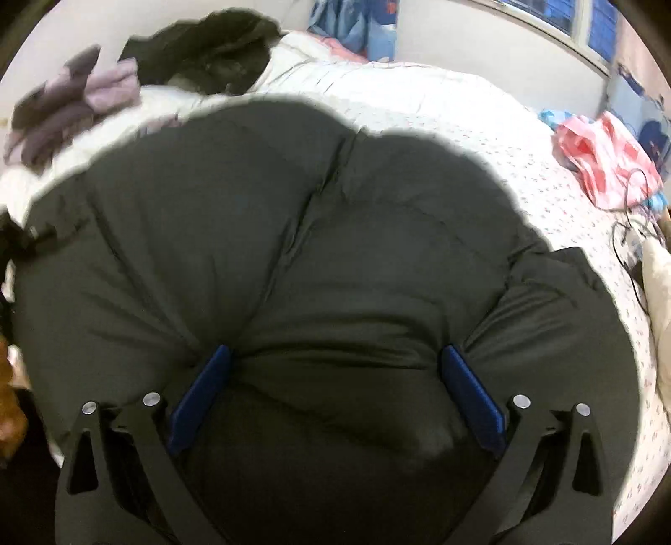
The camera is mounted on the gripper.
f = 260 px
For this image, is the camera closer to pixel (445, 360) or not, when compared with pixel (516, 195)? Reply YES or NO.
YES.
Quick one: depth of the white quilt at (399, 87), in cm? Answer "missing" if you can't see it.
Roughly 57.4 centimeters.
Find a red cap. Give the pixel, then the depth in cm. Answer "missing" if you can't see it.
missing
